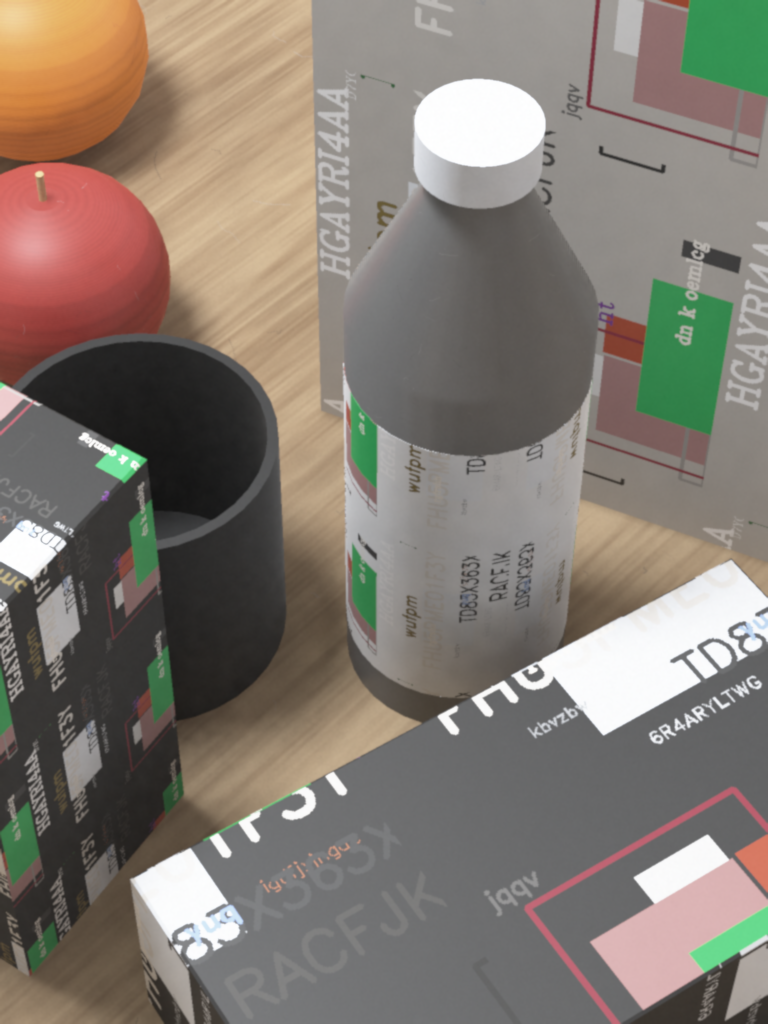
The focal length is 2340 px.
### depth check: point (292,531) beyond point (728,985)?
yes

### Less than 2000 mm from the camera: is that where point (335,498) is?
yes

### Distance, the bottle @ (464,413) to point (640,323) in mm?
~109 mm

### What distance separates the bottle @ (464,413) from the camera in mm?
~569 mm

